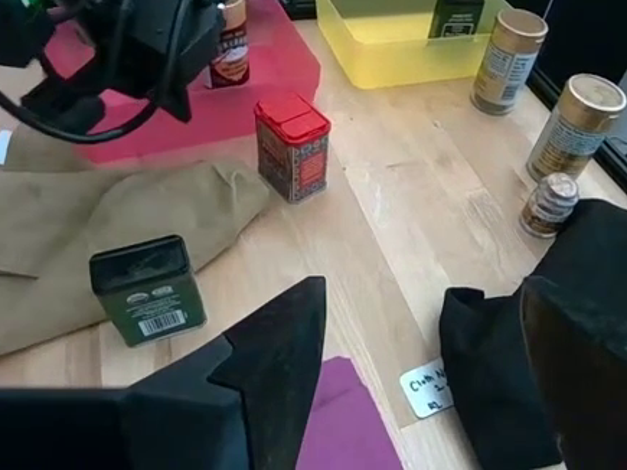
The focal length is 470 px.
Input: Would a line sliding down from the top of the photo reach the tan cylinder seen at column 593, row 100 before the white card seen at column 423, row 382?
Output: yes
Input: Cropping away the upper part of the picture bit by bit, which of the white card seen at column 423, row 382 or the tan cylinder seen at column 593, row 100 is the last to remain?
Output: the white card
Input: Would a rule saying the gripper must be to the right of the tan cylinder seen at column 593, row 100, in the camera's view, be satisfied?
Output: no
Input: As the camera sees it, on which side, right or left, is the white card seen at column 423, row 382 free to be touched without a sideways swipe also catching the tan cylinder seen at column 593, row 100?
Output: left
